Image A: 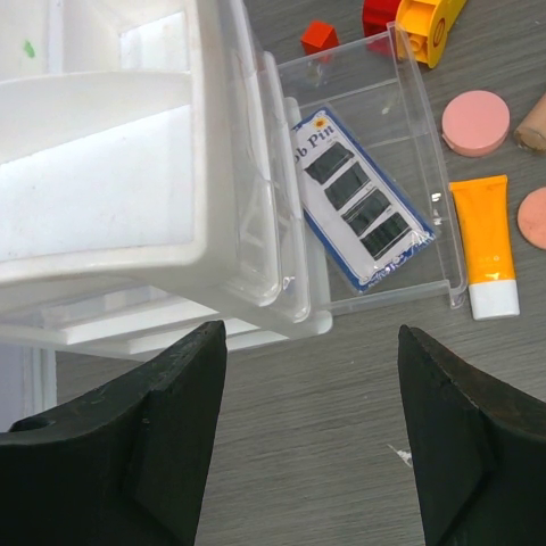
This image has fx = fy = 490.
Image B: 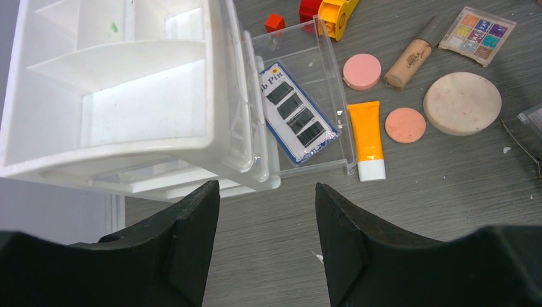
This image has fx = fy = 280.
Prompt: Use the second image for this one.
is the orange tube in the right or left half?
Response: right

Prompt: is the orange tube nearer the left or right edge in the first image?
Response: right

